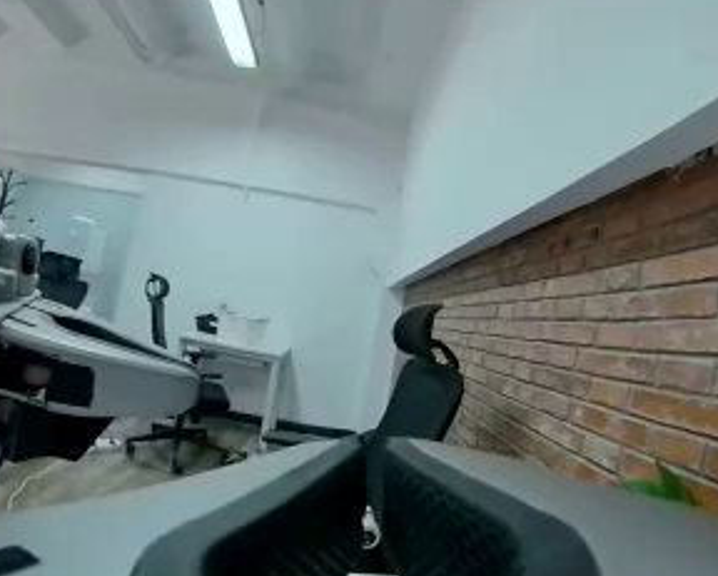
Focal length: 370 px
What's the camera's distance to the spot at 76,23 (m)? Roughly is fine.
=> 3.05 metres
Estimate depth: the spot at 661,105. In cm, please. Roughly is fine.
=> 44 centimetres
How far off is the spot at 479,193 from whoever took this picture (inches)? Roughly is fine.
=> 51 inches
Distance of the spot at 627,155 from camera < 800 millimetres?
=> Yes
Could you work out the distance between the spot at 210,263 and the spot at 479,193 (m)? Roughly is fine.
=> 2.99 metres
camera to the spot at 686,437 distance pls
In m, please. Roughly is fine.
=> 0.47 metres
